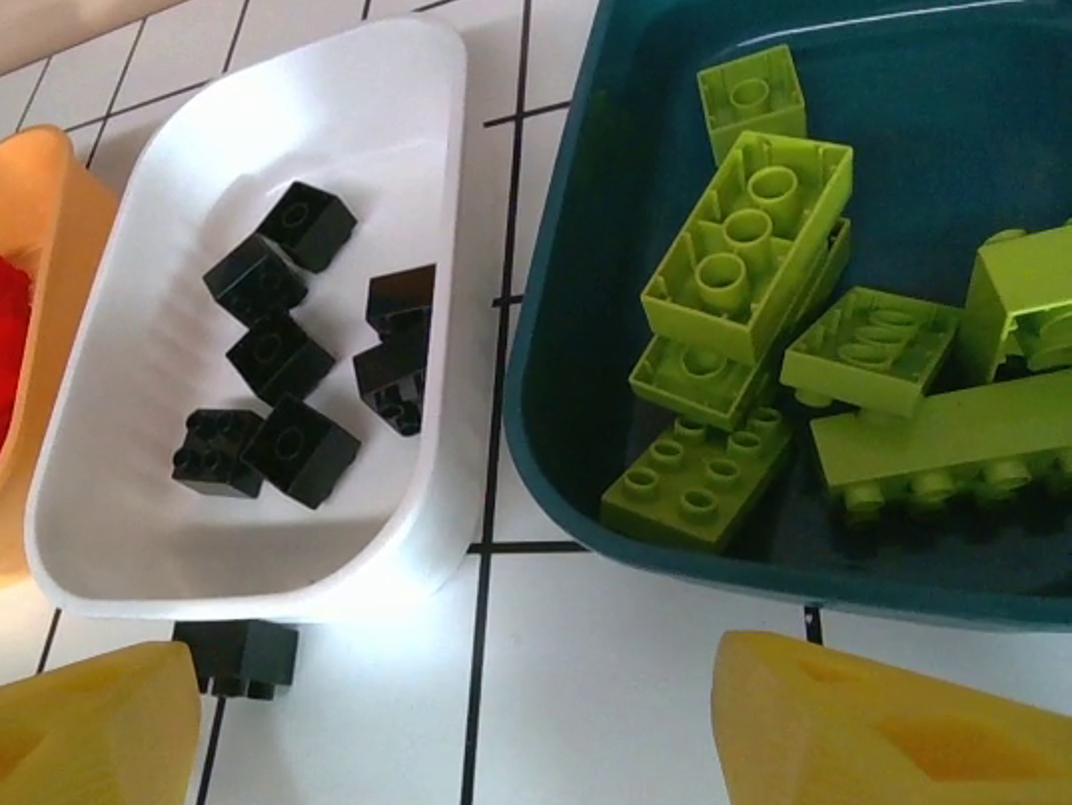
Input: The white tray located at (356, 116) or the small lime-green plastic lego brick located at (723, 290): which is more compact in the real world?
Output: the small lime-green plastic lego brick
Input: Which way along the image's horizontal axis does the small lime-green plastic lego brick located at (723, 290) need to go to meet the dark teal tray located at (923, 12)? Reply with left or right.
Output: right
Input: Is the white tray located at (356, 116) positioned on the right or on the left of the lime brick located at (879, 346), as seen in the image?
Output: left
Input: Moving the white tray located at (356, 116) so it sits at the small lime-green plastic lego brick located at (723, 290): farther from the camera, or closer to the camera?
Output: closer
